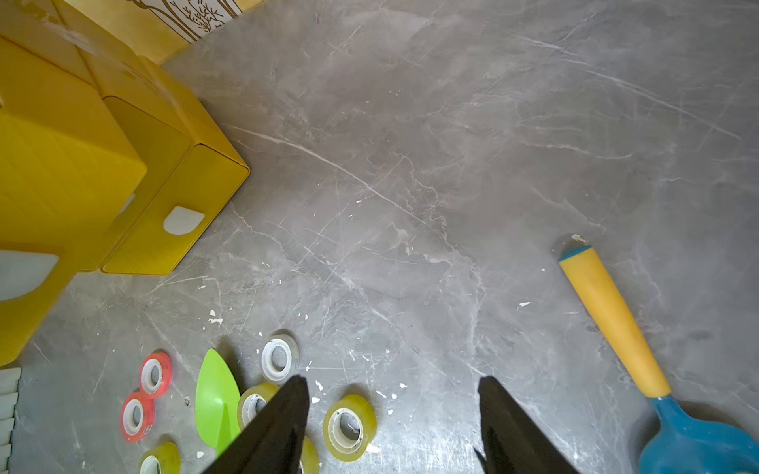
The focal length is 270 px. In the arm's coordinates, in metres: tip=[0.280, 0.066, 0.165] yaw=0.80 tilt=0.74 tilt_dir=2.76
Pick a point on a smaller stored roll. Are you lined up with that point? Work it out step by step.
Smaller stored roll: at (257, 395)
Going straight down, the gripper lands at: (447, 335)
Offset right in the picture ≈ -0.201 m
Offset up in the picture ≈ -0.066 m
Picture right, in the arm's axes = (cos(yaw), sin(yaw)) = (cos(0.80), sin(0.80)) = (0.697, 0.717)
Picture up, in the arm's axes = (-sin(yaw), cos(yaw)) = (-0.717, 0.697)
Move = offset right * picture right + offset up * picture up = -0.201 * (0.697, 0.717) + (-0.066) * (-0.717, 0.697) = (-0.093, -0.190) m
New position = tip + move = (0.280, 0.066) + (-0.093, -0.190) = (0.187, -0.124) m
Distance to move = sqrt((-0.093)^2 + (-0.190)^2) = 0.212 m
Lined up (within 0.02 m)? 0.212 >= 0.02, so no
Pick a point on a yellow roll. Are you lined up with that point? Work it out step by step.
Yellow roll: at (346, 448)
Going straight down, the gripper lands at: (447, 335)
Offset right in the picture ≈ -0.093 m
Offset up in the picture ≈ -0.094 m
Picture right, in the arm's axes = (cos(yaw), sin(yaw)) = (cos(0.80), sin(0.80)) = (0.697, 0.717)
Picture up, in the arm's axes = (-sin(yaw), cos(yaw)) = (-0.717, 0.697)
Move = offset right * picture right + offset up * picture up = -0.093 * (0.697, 0.717) + (-0.094) * (-0.717, 0.697) = (0.003, -0.132) m
New position = tip + move = (0.280, 0.066) + (0.003, -0.132) = (0.283, -0.066) m
Distance to move = sqrt(0.003^2 + (-0.132)^2) = 0.132 m
Lined up (within 0.02 m)? 0.132 >= 0.02, so no
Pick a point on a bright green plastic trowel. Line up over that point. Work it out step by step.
Bright green plastic trowel: at (217, 392)
Going straight down, the gripper lands at: (447, 335)
Offset right in the picture ≈ -0.265 m
Offset up in the picture ≈ -0.070 m
Picture right, in the arm's axes = (cos(yaw), sin(yaw)) = (cos(0.80), sin(0.80)) = (0.697, 0.717)
Picture up, in the arm's axes = (-sin(yaw), cos(yaw)) = (-0.717, 0.697)
Move = offset right * picture right + offset up * picture up = -0.265 * (0.697, 0.717) + (-0.070) * (-0.717, 0.697) = (-0.135, -0.239) m
New position = tip + move = (0.280, 0.066) + (-0.135, -0.239) = (0.145, -0.173) m
Distance to move = sqrt((-0.135)^2 + (-0.239)^2) = 0.274 m
Lined up already (within 0.02 m)? 0.274 >= 0.02, so no
